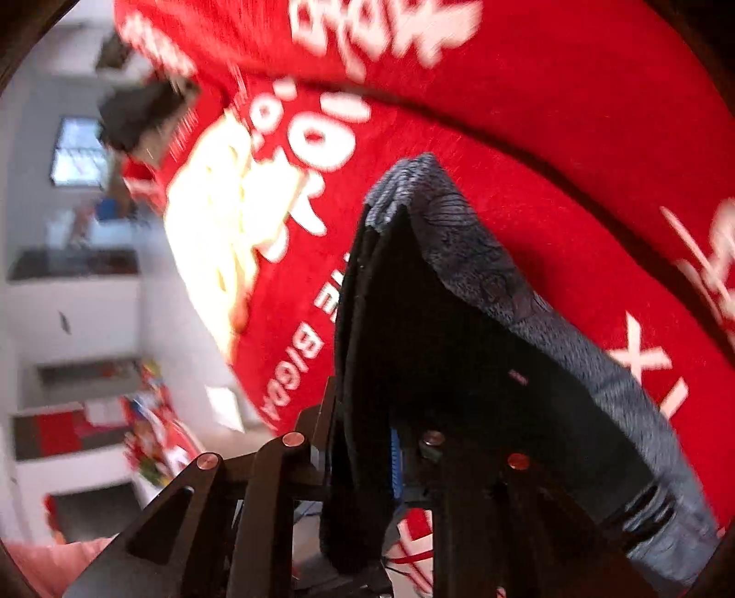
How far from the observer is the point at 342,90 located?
0.30 meters

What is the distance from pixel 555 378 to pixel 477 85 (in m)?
0.21

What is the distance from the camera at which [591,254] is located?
163mm

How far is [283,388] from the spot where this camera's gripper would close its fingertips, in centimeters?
23.0

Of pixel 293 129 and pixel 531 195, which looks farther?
pixel 293 129

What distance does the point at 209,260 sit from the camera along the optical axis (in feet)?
1.39

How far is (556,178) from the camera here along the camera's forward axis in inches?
6.71

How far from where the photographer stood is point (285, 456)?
7.1 cm

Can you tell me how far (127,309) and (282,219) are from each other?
3.98 metres

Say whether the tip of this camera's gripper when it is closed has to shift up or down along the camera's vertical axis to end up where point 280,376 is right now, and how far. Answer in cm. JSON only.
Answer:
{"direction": "down", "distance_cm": 4.1}

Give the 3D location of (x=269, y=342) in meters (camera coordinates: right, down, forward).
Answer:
(-0.113, 0.037, 0.339)

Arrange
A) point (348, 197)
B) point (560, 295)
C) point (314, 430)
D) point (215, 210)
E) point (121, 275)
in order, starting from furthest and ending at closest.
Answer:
point (121, 275)
point (215, 210)
point (348, 197)
point (560, 295)
point (314, 430)

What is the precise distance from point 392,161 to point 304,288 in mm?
163

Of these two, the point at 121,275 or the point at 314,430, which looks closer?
the point at 314,430

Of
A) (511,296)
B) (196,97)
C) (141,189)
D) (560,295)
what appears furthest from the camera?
(141,189)

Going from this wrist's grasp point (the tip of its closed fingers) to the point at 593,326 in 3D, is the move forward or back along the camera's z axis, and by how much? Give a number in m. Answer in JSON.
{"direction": "forward", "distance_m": 0.035}

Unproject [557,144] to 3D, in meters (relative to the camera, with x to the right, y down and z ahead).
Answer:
(0.139, -0.119, 0.136)

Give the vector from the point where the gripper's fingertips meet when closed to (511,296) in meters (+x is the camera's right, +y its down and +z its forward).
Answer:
(0.079, -0.046, 0.005)

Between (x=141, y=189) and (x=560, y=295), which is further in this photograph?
(x=141, y=189)

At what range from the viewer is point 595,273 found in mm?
163

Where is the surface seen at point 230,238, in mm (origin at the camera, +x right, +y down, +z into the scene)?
(-192, -111, 377)

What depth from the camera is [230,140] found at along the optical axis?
1.364 feet

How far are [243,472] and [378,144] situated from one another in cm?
30.2

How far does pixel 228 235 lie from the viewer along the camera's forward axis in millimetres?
381

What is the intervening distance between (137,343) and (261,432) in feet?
10.99

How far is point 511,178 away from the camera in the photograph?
19.3 centimetres

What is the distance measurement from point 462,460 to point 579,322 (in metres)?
0.18
